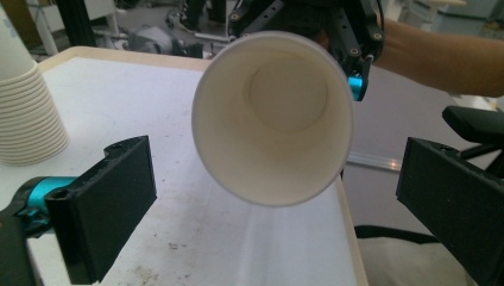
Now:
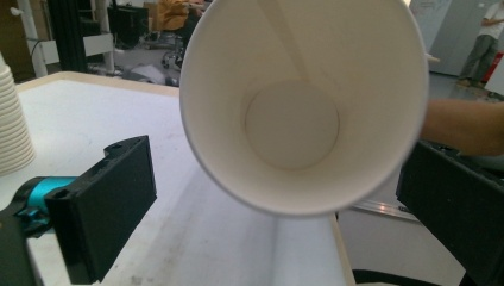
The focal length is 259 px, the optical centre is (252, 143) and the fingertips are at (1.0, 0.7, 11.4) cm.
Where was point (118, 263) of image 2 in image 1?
[155, 233]
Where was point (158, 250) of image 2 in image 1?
[188, 221]
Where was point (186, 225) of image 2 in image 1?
[208, 198]
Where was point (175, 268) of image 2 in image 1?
[203, 236]
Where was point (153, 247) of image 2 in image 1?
[183, 218]
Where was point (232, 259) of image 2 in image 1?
[250, 226]
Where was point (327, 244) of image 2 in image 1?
[333, 211]
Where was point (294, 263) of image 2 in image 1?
[304, 228]
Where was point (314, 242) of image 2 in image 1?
[321, 208]
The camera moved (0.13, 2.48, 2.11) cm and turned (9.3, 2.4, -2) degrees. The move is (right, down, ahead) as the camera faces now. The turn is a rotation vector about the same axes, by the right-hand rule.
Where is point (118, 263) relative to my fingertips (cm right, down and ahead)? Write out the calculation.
Same point in image 1: (155, 233)
Lens distortion: small
Without the rotation = (155, 233) rotated by (-9.3, -2.4, 2) degrees = (130, 281)
Shift in y = 281 - 263 = 18 px
Pixels from centre = 281 - 143 = 138 px
Depth = (focal length * move down - pixels from centre * move ahead) / shift = (259 * 2.48 - 138 * 2.11) / 18 = (642.32 - 291.18) / 18 = 351.14 / 18 = 19.5 cm
Right of the camera ~ -10.2 cm
Down from the camera ~ 9.2 cm
From the fingertips = (right, down, depth) - fingertips = (-10.2, 9.2, 19.5) - (1.0, 0.7, 11.4) = (-11.2, 8.5, 8.1) cm
Between the fingers? no
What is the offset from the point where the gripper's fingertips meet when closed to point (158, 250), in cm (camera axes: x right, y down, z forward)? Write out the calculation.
Same point in image 1: (188, 221)
Lens distortion: small
Without the rotation = (188, 221) rotated by (-9.3, -2.4, 2) degrees = (168, 268)
Shift in y = 268 - 250 = 18 px
Pixels from centre = 268 - 143 = 125 px
Depth = (focal length * move down - pixels from centre * move ahead) / shift = (259 * 2.48 - 125 * 2.11) / 18 = (642.32 - 263.75) / 18 = 378.57 / 18 = 21.0 cm
Right of the camera = (x - centre x) * depth / focal length = (158 - 252) * 21.0 / 259 = -7.6 cm
Down from the camera = (y - centre y) * depth / focal length = (250 - 143) * 21.0 / 259 = 8.7 cm
From the fingertips = (right, down, depth) - fingertips = (-7.6, 8.7, 21.0) - (1.0, 0.7, 11.4) = (-8.6, 8.0, 9.6) cm
Between the fingers? no
